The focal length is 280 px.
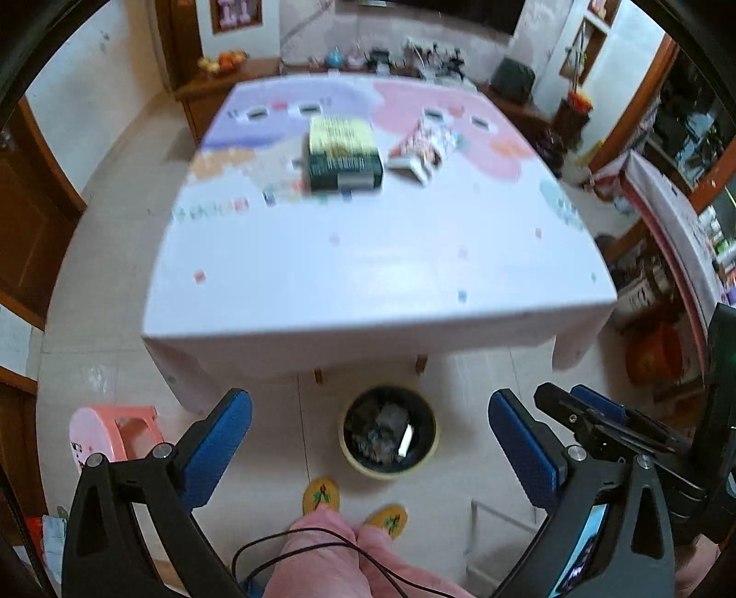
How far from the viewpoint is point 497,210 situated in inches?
14.13

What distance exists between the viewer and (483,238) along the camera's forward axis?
1.089ft

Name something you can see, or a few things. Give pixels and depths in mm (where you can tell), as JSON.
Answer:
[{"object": "white patterned tablecloth", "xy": [368, 267], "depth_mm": 295}, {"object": "pink stool", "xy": [115, 437]}, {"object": "dark green box", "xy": [343, 154], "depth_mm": 326}, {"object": "patterned packet", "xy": [426, 147], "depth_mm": 357}, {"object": "orange bucket", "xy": [653, 354]}]

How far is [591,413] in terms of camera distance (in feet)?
0.35

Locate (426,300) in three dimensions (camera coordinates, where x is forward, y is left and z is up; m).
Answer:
(0.287, -0.060, 0.010)

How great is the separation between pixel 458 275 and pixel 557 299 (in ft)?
0.49

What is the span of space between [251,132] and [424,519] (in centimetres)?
108.7

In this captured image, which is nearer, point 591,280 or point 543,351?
point 591,280

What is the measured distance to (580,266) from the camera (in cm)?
34.3

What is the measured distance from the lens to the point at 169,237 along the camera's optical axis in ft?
0.94

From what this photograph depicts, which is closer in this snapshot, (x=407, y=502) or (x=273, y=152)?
(x=273, y=152)

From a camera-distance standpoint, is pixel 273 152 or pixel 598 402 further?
pixel 273 152

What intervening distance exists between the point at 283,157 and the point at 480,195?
0.955 feet

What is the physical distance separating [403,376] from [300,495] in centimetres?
50.8

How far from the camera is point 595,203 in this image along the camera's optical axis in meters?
1.57

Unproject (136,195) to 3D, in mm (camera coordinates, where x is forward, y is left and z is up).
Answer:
(1120, 1328, 658)

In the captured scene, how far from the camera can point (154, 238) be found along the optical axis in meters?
1.02

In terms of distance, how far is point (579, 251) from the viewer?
35.6 cm
